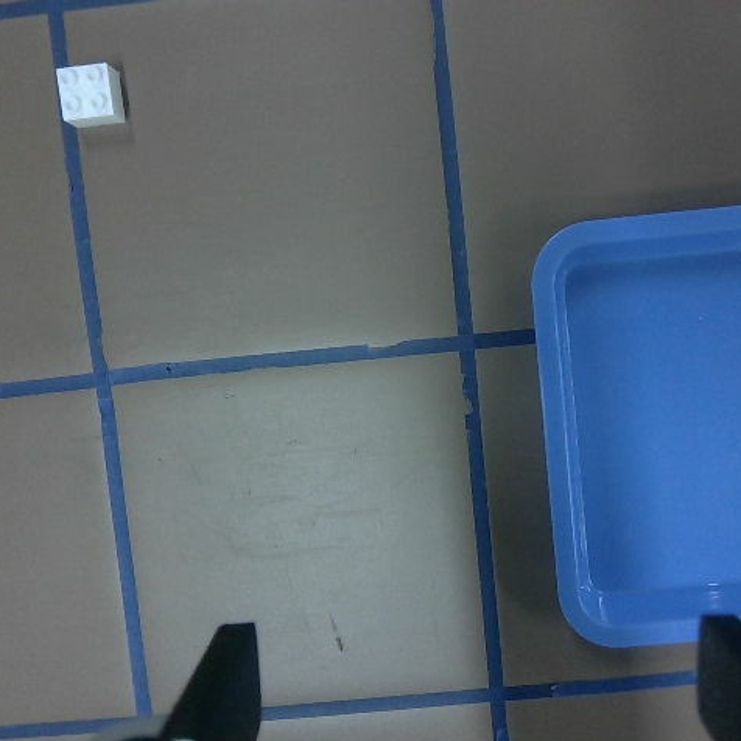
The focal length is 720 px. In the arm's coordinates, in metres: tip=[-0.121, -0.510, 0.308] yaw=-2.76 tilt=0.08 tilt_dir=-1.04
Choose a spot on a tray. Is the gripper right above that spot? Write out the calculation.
Tray: at (726, 346)
Spot straight below the gripper: (445, 446)
Gap right in the image ≈ 0.181 m
Gap up in the image ≈ 0.063 m
Image right, in the arm's axes = (cos(yaw), sin(yaw)) = (cos(-2.76), sin(-2.76)) = (-0.928, -0.372)
Image up, in the arm's axes = (-sin(yaw), cos(yaw)) = (0.372, -0.928)
Move = gap right × image right + gap up × image up = 0.181 × (-0.928, -0.372) + 0.063 × (0.372, -0.928) = (-0.145, -0.126) m
Target = tip + move = (-0.121, -0.510) + (-0.145, -0.126) = (-0.266, -0.636) m
Distance to move = √((-0.145)² + (-0.126)²) = 0.192 m
Lined up (within 0.02 m)? 0.192 ≥ 0.02, so no
